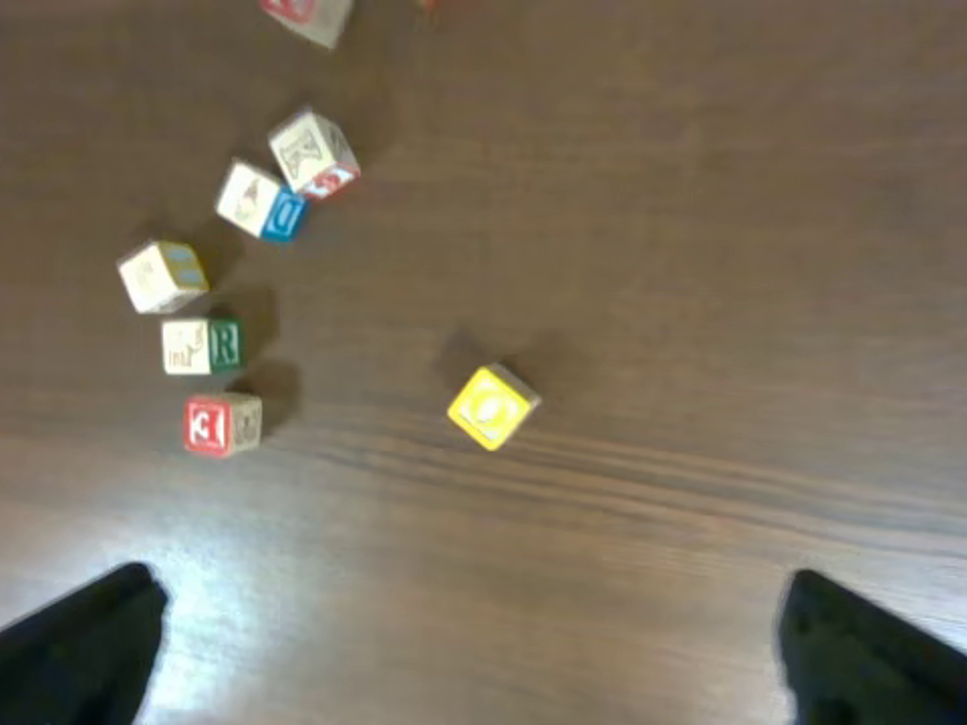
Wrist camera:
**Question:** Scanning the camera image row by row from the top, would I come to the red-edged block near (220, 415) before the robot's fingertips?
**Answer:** yes

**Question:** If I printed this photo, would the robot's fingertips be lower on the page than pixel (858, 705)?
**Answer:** no

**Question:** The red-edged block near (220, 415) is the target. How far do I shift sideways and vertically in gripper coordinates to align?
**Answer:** 13.8 cm to the left, 10.6 cm down

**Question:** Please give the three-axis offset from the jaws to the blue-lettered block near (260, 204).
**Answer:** 11.0 cm to the left, 0.3 cm up, 27.3 cm forward

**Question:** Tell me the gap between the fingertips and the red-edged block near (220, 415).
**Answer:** 29.7 cm

